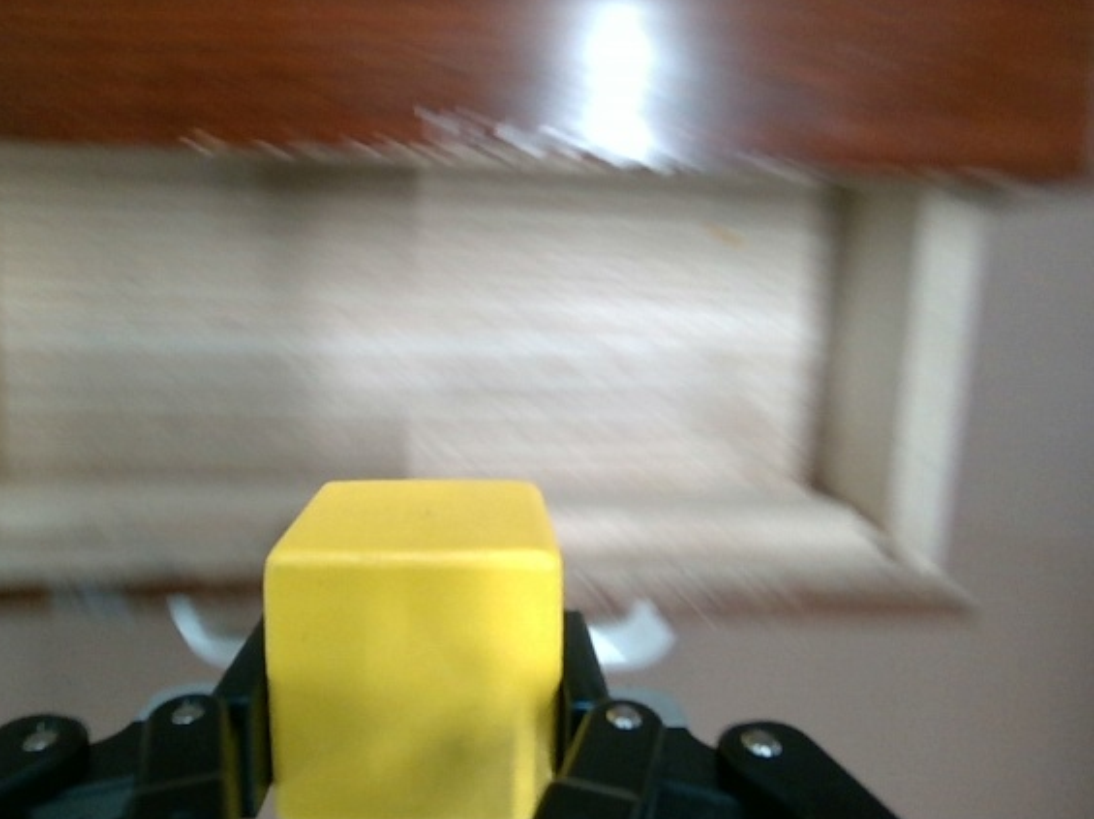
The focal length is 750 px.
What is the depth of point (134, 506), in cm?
24.2
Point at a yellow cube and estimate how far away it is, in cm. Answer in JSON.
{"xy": [411, 589], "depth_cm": 13.0}
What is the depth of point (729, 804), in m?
0.102
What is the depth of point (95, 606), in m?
0.203
